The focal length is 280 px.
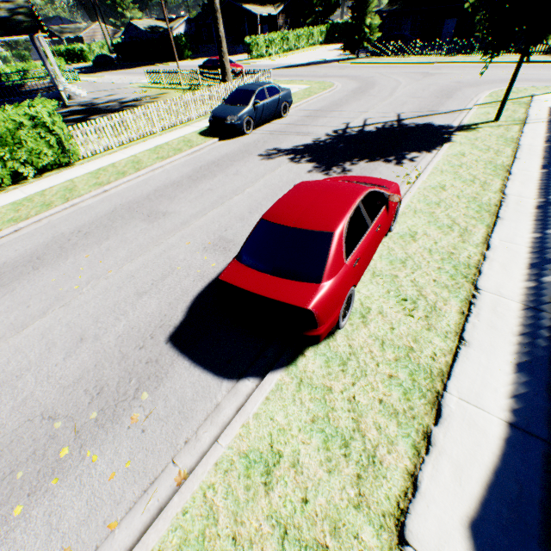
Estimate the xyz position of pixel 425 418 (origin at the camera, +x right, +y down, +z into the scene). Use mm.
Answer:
(1878, 1792, 3443)

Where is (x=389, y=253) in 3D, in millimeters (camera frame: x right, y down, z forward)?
(2400, -462, 5797)

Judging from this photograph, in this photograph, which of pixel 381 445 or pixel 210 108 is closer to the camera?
pixel 381 445

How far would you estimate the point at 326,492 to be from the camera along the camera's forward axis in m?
2.99

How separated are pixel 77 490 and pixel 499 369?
564 centimetres

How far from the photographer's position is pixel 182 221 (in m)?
7.61

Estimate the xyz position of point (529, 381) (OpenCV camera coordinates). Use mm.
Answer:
(3385, 1419, 3678)

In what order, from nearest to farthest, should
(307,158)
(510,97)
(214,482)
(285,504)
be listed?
(285,504) → (214,482) → (307,158) → (510,97)

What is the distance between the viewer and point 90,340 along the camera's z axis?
4.87 meters

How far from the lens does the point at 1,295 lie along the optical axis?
5.93 m

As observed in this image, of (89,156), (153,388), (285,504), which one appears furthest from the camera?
(89,156)

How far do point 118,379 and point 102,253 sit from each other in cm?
377

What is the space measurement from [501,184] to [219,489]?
9479 millimetres

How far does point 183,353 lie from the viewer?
4.54m

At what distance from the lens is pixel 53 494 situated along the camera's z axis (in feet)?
10.7

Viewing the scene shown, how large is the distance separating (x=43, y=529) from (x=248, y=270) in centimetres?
374

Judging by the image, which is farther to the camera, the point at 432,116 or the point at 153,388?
the point at 432,116

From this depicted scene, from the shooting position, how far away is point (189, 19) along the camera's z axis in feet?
200

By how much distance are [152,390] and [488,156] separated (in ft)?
37.5

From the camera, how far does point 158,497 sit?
10.4 ft

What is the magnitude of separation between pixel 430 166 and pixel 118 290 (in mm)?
9458

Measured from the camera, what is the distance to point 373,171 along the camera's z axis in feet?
29.5

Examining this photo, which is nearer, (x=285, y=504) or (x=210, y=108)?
(x=285, y=504)
